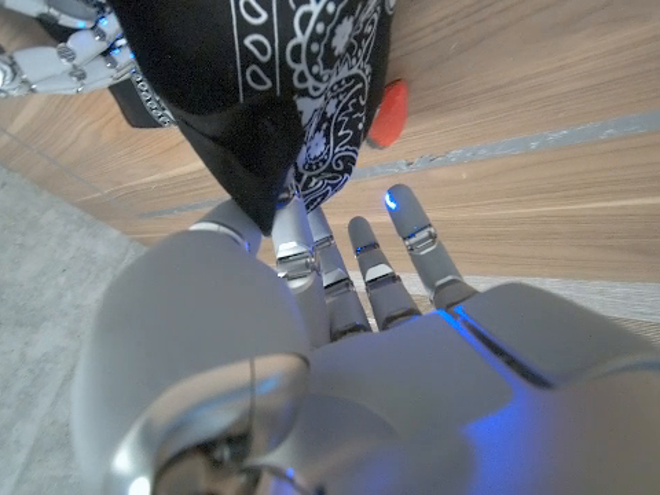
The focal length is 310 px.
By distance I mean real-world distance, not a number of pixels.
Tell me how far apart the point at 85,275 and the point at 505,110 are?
3.240 ft

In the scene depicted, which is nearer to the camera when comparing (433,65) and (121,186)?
(433,65)

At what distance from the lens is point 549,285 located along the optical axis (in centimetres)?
49.2

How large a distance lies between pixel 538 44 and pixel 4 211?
0.984m

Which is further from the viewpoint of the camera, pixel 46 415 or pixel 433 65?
pixel 46 415

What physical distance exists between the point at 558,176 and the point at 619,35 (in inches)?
4.92

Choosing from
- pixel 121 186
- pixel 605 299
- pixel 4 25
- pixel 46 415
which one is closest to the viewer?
pixel 4 25

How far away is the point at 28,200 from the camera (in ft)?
2.181

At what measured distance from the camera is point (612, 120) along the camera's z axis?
0.865ft

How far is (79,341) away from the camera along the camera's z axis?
761 mm

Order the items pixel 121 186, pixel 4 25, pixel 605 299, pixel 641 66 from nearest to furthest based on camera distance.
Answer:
pixel 641 66
pixel 4 25
pixel 605 299
pixel 121 186

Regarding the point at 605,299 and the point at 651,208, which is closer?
the point at 651,208

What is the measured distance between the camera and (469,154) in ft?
1.045

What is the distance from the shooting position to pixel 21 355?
0.655 m

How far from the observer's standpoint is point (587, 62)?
0.759ft

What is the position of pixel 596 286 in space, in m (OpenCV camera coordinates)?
(0.356, 0.050, 0.465)

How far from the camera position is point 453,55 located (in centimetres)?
24.2

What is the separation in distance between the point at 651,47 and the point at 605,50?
0.071ft

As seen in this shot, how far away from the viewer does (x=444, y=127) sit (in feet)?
0.975

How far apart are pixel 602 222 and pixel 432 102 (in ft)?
0.765

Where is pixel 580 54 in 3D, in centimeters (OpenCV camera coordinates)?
(16.2, -11.7, 22.7)

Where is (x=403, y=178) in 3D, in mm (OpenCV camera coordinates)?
(81, -73, 366)

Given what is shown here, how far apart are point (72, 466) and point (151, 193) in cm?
75.5
